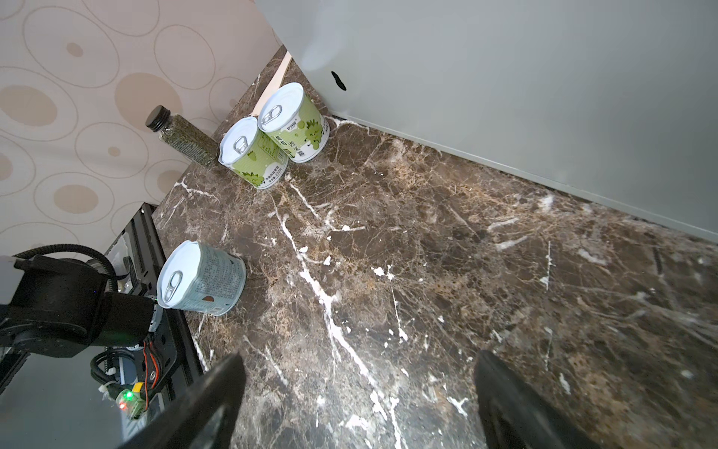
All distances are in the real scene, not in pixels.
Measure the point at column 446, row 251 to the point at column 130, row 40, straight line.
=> approx. 62.5 cm
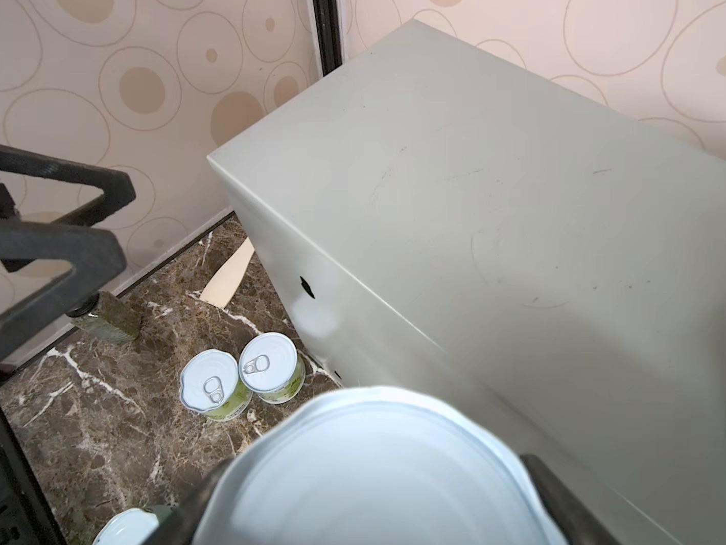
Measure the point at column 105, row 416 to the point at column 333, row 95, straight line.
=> approx. 51.4 cm
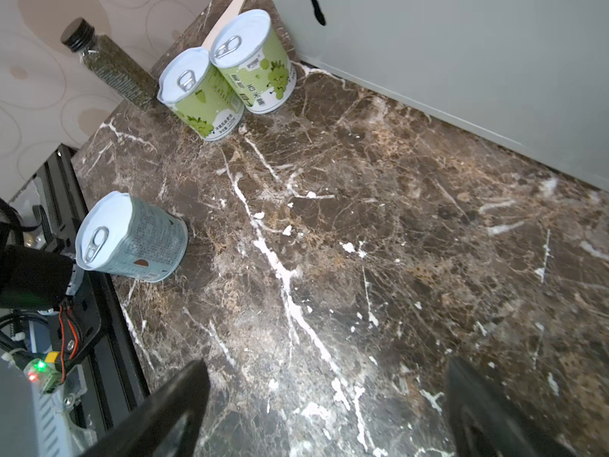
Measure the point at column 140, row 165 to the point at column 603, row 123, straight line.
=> approx. 47.6 cm
